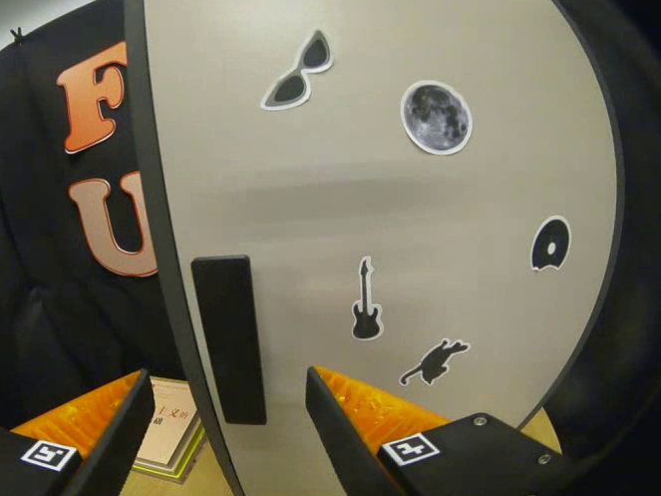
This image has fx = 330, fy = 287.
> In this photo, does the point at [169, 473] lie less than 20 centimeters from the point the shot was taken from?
Nope.
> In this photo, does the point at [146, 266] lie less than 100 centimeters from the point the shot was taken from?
Yep.
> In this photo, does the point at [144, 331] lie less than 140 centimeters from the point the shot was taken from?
Yep.
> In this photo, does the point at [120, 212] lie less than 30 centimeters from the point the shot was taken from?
Nope.
